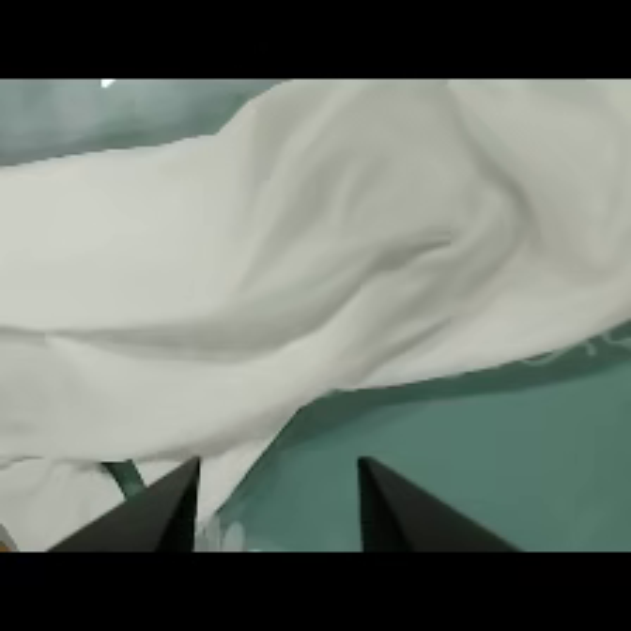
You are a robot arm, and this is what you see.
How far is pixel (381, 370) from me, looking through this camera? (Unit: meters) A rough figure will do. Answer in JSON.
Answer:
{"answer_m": 0.28}
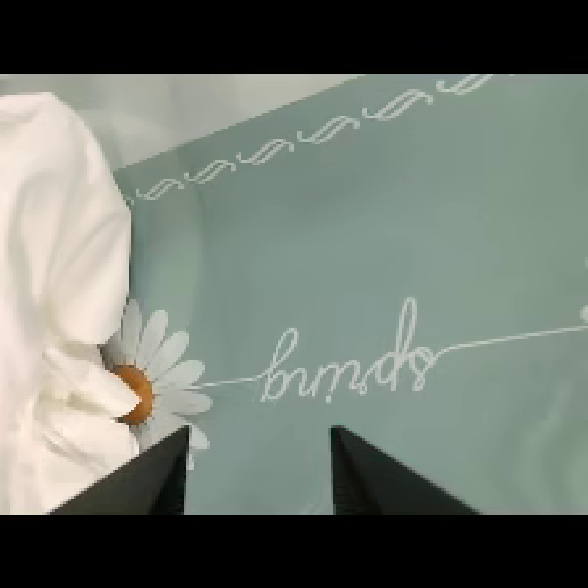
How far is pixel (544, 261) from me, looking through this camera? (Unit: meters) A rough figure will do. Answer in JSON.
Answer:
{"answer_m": 0.26}
